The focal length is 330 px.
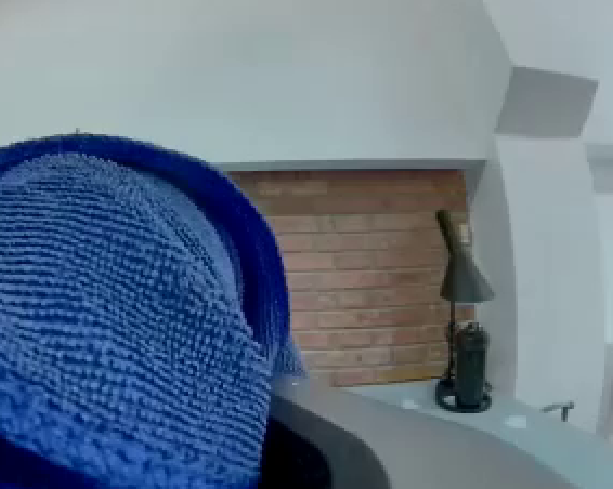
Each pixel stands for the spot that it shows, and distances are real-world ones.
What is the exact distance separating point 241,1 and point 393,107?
2.142 ft

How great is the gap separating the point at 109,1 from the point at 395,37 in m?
1.098

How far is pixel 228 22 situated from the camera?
0.960m

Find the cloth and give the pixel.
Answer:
[83,299]

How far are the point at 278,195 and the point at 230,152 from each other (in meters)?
0.218

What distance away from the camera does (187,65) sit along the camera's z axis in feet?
3.012

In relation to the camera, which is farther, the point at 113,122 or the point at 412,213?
the point at 412,213

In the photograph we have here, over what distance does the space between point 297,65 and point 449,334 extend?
0.916 metres

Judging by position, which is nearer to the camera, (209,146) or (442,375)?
(209,146)

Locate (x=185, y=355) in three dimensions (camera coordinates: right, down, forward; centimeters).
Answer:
(-2.3, 2.3, 6.3)

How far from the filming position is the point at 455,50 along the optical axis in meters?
1.049

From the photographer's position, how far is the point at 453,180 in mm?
1138

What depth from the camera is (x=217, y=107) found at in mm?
914

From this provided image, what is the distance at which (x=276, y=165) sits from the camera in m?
0.948

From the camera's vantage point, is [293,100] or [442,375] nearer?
[293,100]

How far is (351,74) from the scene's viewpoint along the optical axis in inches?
38.76

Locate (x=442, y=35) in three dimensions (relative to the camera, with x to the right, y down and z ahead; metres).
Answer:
(0.524, -0.699, 1.053)

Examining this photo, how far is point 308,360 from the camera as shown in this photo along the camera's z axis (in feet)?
3.272
